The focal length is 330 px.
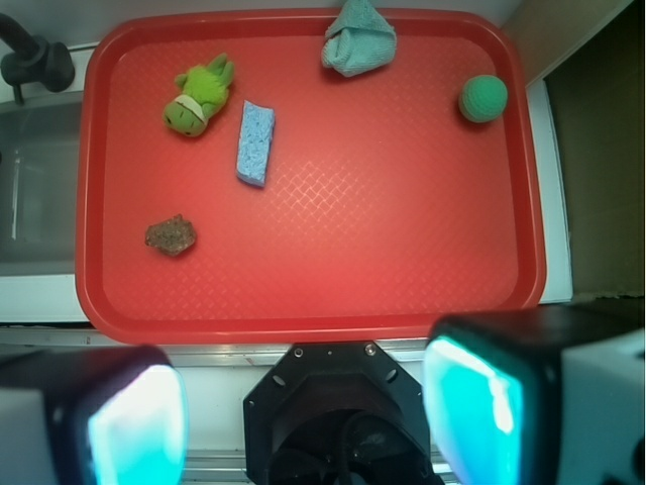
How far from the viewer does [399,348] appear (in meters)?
0.280

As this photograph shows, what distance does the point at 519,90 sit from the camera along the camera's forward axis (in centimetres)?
29.6

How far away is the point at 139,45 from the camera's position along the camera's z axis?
29.9 centimetres

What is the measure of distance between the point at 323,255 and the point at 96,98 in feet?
0.815

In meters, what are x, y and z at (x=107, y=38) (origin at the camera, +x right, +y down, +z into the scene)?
(-0.186, -0.195, 0.290)

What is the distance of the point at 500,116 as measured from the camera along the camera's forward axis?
0.305m

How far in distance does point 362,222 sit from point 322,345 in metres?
0.109

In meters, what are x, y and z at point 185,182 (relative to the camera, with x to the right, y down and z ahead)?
(-0.106, -0.057, 0.289)

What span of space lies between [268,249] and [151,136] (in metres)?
0.146

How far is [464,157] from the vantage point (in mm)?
300

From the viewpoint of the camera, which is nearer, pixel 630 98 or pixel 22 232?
pixel 630 98

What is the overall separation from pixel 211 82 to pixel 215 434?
0.294 meters

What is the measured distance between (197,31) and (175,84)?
0.179ft

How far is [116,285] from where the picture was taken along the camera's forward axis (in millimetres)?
279

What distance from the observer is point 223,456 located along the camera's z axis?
26.8 cm

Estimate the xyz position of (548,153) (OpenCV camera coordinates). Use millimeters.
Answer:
(236, -92, 310)

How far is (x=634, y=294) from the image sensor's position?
23.4 cm

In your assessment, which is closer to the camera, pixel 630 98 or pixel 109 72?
pixel 630 98

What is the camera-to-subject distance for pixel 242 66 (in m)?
0.300

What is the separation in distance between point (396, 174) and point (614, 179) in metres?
0.181
